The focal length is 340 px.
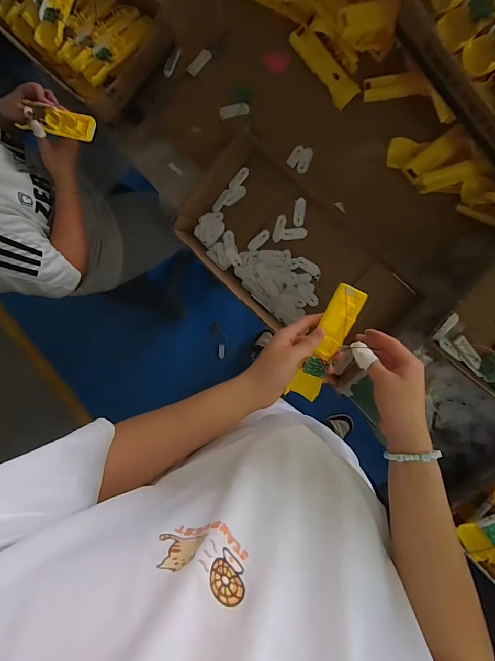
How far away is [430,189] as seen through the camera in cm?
60.2

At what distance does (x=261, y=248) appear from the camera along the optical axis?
662mm

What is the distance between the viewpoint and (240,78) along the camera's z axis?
2.188 ft

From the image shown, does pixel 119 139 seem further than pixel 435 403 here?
Yes

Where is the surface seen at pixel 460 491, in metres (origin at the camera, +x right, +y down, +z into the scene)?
(0.368, 0.277, 0.591)

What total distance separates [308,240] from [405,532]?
0.472 m

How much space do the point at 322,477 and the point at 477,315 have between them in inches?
15.04

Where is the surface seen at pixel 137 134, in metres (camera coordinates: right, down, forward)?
(-0.222, -0.396, 0.694)

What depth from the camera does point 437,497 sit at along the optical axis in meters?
0.376

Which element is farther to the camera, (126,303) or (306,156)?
(126,303)

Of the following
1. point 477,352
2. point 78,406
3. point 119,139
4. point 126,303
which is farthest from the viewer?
point 78,406

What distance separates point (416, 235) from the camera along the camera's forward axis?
62.9 cm

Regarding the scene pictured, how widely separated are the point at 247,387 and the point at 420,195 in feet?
1.641

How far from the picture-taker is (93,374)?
5.360ft

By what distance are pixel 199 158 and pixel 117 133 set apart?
17.5 centimetres

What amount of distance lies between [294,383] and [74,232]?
576 mm

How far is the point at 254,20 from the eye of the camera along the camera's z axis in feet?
2.177

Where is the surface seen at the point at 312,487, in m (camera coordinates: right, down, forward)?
(0.063, 0.151, 0.329)

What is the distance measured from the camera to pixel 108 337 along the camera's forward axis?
1574 mm

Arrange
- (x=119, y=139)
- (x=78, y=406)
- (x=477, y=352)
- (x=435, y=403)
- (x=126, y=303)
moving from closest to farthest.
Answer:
1. (x=477, y=352)
2. (x=435, y=403)
3. (x=119, y=139)
4. (x=126, y=303)
5. (x=78, y=406)

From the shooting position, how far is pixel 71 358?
5.199 feet

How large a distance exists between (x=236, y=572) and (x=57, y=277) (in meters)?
0.654
